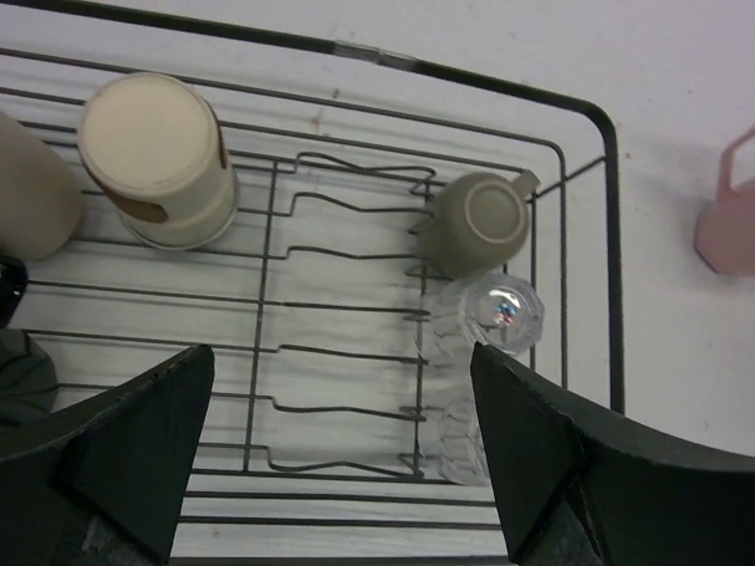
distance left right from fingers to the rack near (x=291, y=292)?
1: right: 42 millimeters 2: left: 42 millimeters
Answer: 2
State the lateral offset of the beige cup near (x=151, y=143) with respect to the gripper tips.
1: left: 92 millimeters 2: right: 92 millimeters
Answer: 1
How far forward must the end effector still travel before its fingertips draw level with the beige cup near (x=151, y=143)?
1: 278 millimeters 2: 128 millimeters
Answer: 2
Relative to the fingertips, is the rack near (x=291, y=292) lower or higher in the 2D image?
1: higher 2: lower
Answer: 1
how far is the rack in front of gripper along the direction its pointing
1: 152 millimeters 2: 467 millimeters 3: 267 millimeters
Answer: 1
